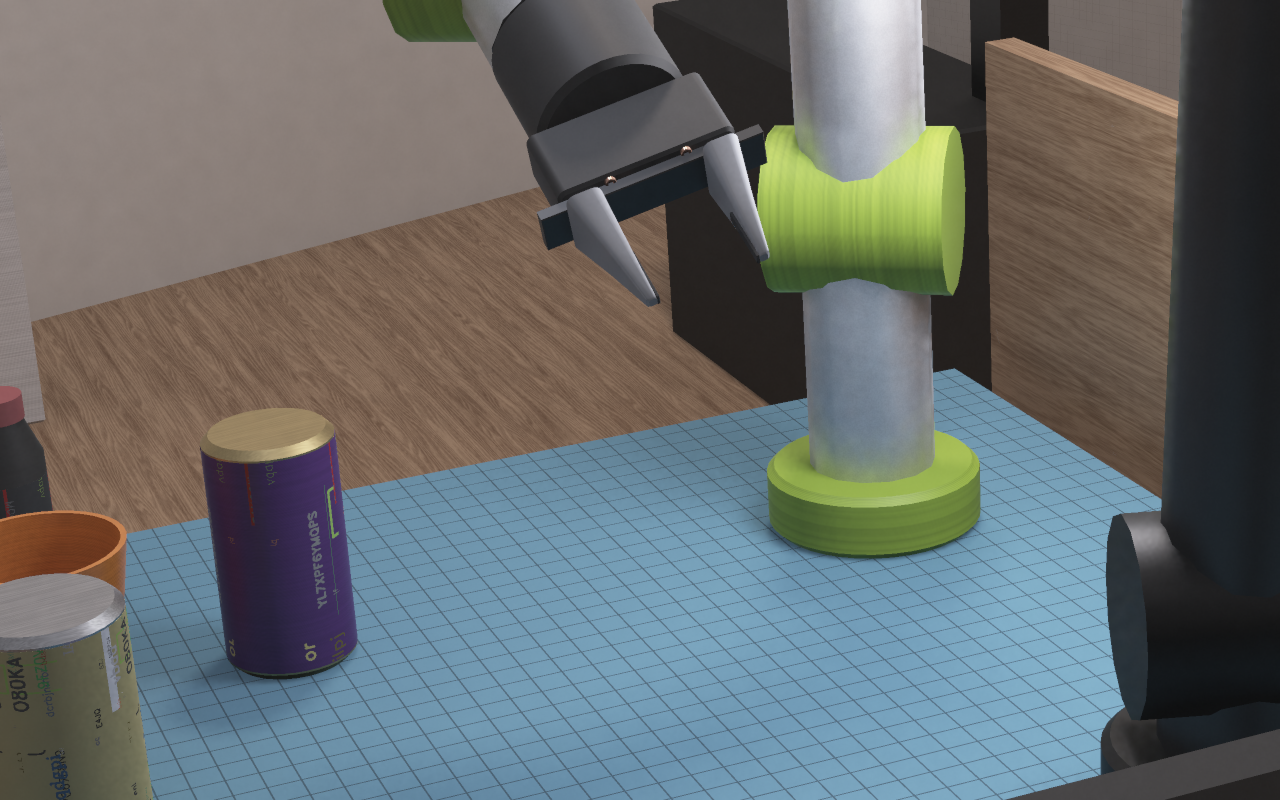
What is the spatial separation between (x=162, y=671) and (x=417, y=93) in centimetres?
306.2

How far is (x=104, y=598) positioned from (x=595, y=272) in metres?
2.93

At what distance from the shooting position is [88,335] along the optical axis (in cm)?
397.8

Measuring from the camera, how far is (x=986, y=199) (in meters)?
3.00

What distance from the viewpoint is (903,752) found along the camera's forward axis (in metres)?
1.25

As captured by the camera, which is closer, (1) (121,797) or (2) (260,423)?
(1) (121,797)

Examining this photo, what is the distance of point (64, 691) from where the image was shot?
3.836 feet

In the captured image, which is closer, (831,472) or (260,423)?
(260,423)

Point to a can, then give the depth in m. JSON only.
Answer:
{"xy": [279, 542], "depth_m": 1.330}

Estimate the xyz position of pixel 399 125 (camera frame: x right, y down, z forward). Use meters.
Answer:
(-0.383, -0.437, 4.366)

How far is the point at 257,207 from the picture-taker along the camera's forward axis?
4244 millimetres

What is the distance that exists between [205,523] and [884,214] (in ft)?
1.43

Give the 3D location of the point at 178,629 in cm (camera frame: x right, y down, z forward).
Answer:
(-23.9, 11.9, 142.4)

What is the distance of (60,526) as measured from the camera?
1.36 metres

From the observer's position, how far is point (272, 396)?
3684mm

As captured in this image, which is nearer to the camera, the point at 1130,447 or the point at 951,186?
the point at 951,186

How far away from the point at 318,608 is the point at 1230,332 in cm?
50.3

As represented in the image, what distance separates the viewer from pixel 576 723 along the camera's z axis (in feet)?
4.25
